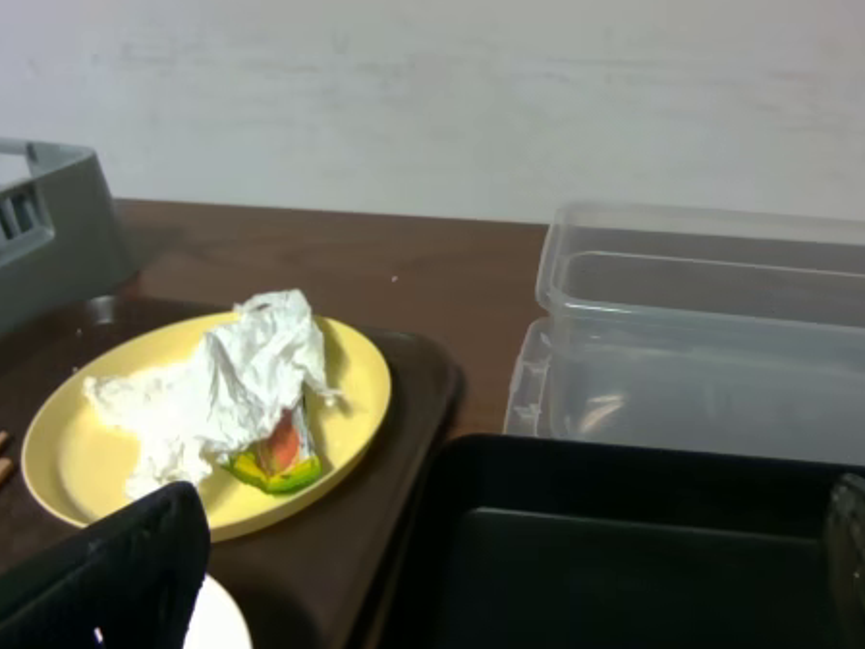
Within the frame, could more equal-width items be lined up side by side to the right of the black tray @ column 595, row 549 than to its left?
No.
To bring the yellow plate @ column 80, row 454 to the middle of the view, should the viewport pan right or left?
Left.
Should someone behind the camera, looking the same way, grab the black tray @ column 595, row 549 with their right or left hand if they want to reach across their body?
Left.
